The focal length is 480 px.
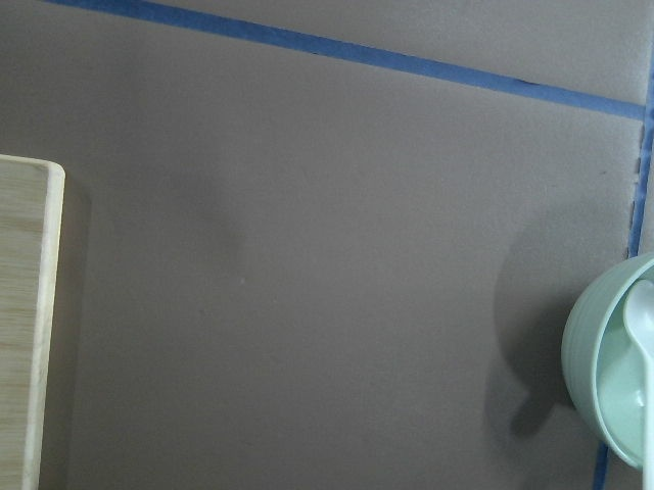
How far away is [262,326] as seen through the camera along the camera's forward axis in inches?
10.61

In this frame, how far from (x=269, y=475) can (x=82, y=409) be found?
0.358ft

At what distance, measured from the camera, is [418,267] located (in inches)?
11.38

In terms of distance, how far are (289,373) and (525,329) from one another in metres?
0.15

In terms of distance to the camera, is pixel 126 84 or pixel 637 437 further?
pixel 637 437

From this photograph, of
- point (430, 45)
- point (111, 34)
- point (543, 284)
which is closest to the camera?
point (111, 34)

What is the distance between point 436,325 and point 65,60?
25.2cm

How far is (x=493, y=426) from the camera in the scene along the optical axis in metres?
0.31

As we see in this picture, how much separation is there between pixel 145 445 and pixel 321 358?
0.11 m

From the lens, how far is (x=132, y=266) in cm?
25.2

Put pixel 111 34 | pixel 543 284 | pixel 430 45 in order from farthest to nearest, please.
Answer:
pixel 543 284, pixel 430 45, pixel 111 34

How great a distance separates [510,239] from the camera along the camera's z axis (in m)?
0.30

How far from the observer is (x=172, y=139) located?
253 millimetres

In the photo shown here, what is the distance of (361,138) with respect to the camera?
10.87 inches

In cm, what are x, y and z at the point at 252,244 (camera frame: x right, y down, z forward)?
(-4.2, -0.2, 26.6)

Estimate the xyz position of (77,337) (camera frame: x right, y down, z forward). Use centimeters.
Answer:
(-13.0, 4.7, 24.8)

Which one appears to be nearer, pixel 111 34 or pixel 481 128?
pixel 111 34

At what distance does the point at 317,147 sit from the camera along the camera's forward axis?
0.889 ft

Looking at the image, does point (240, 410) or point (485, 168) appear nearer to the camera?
point (240, 410)

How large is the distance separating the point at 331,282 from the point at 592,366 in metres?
0.15

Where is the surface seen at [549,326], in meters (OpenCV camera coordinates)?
(0.146, 0.052, 0.312)

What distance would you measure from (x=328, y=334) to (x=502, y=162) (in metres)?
0.15

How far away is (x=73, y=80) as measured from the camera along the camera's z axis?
0.791 ft
